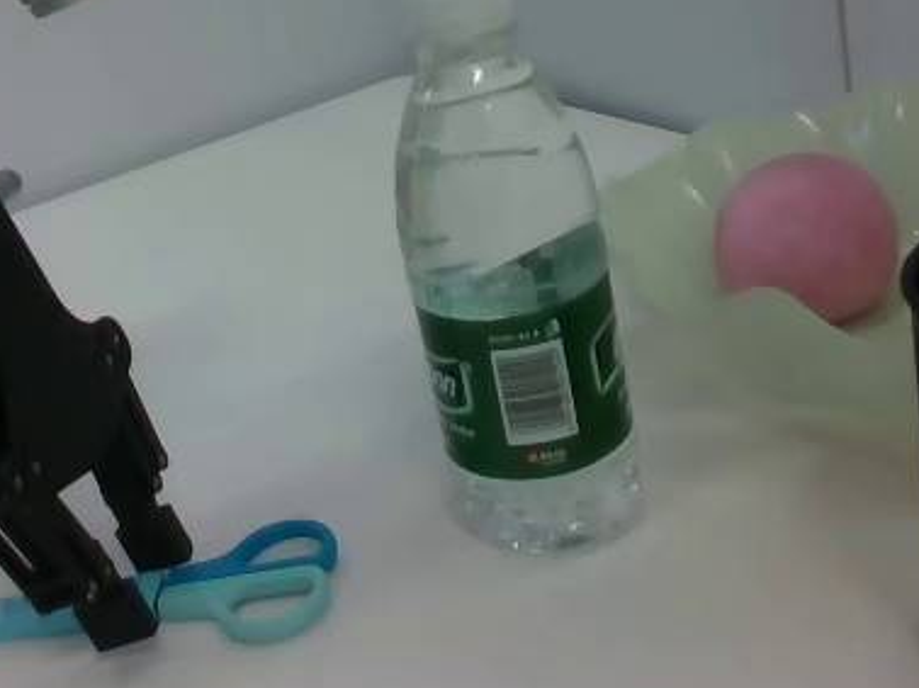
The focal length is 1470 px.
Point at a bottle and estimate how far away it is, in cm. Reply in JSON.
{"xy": [494, 183], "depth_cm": 41.2}
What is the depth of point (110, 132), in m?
0.91
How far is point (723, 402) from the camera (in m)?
0.51
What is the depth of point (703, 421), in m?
0.50
